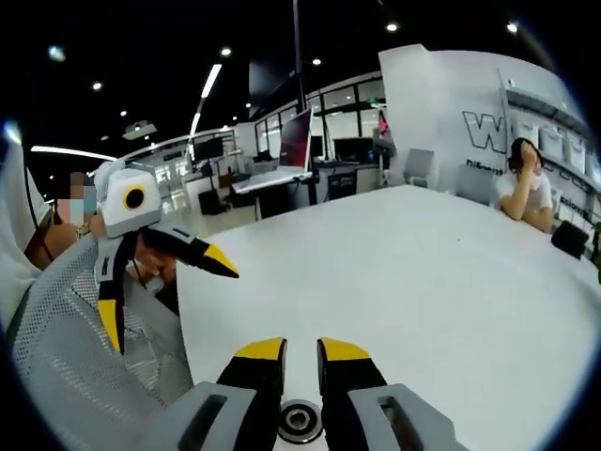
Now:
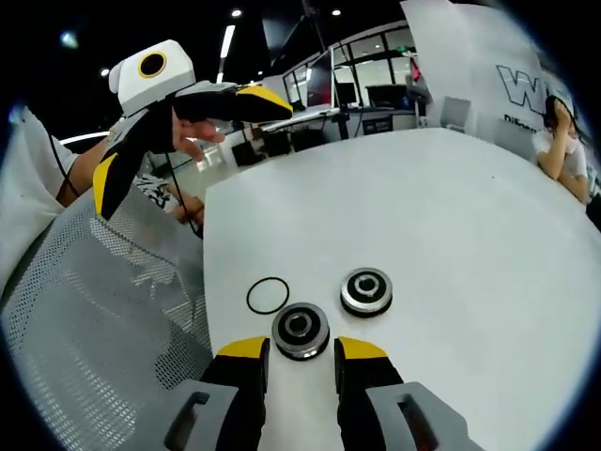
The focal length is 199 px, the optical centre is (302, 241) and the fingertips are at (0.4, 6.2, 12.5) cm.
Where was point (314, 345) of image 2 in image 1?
[313, 434]
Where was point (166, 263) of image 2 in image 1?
[144, 341]
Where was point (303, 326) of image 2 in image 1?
[303, 421]
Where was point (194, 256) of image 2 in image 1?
[171, 333]
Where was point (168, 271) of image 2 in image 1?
[145, 348]
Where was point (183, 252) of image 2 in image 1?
[157, 327]
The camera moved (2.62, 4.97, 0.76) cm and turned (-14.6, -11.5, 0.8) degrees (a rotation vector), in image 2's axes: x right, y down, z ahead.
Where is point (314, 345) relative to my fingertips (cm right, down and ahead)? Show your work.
Match in image 1: (313, 434)
Lens distortion: noticeable, but triangulation still works here
Without the rotation = (313, 434) rotated by (14.6, 11.5, -0.8) degrees = (351, 357)
Disparity in x = 351 - 314 = 37 px
Pixels from centre = 351 - 302 = 49 px
Depth = (focal length × move right - pixels from centre × move ahead) / disparity = (199 × 2.62 - 49 × 0.76) / 37 = (521.38 - 37.24) / 37 = 484.14 / 37 = 13.1 cm
Right of the camera ≈ 0.9 cm
Down from the camera ≈ 7.6 cm
Offset = (right, down, depth) - fingertips = (0.9, 7.6, 13.1) - (0.4, 6.2, 12.5) = (0.5, 1.4, 0.6) cm
Between the fingers? maybe
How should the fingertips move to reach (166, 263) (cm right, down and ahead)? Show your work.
Match in image 1: (144, 341)
Lens distortion: too large to triangulate
Depth ≈ 21.1 cm
Right of the camera ≈ -17.4 cm
Down from the camera ≈ 2.8 cm
Offset = (right, down, depth) - fingertips = (-17.4, 2.8, 21.1) - (0.4, 6.2, 12.5) = (-17.8, -3.4, 8.6) cm
Between the fingers? no
